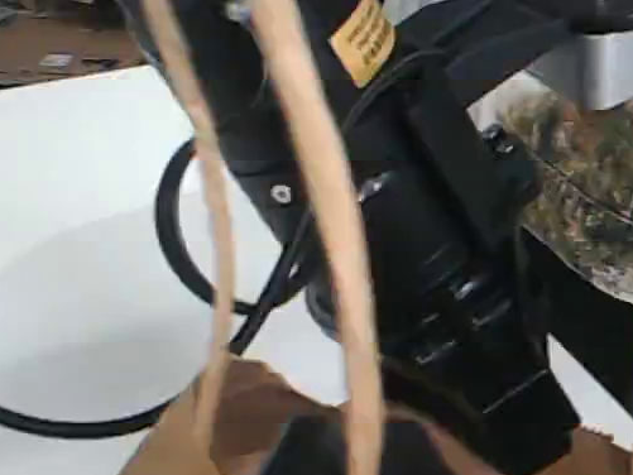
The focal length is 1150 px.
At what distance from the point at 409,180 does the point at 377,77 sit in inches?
1.20

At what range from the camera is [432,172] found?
31.2cm

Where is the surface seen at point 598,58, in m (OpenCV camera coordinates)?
(0.086, -0.055, 0.349)

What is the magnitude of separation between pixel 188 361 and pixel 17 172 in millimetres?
264

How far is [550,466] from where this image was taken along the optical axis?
34.5cm

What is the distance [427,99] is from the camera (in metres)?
0.30

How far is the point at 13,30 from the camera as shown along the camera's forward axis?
295.1 cm

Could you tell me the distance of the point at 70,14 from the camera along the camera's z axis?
9.971ft

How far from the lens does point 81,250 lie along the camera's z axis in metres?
0.75

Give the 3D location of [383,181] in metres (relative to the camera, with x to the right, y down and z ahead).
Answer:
(0.018, -0.015, 0.310)

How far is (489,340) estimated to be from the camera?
32.8 centimetres

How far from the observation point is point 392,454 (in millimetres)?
105

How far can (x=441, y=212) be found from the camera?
31.9cm

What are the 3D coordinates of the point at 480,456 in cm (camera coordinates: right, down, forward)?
(4.9, 6.6, 34.4)
